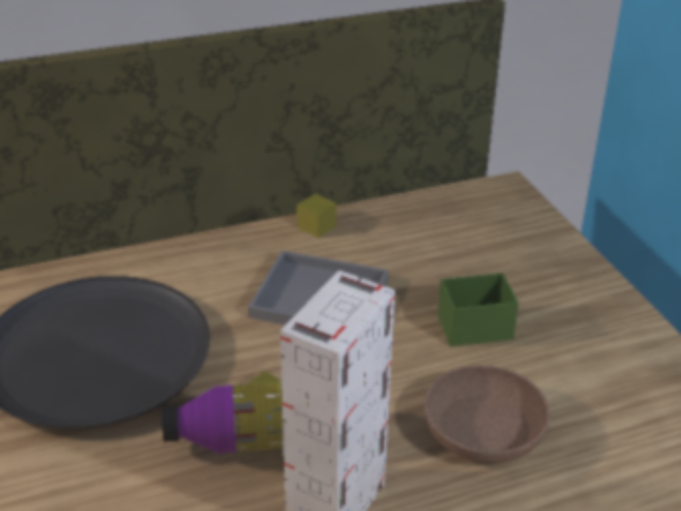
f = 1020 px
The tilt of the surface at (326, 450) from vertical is 0 degrees.
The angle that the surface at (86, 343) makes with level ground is 0 degrees.
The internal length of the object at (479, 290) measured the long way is 61 mm.
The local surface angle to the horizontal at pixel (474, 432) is 0 degrees.
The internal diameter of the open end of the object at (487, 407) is 102 mm.
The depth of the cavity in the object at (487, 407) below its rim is 23 mm.
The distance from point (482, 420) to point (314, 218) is 326 mm.
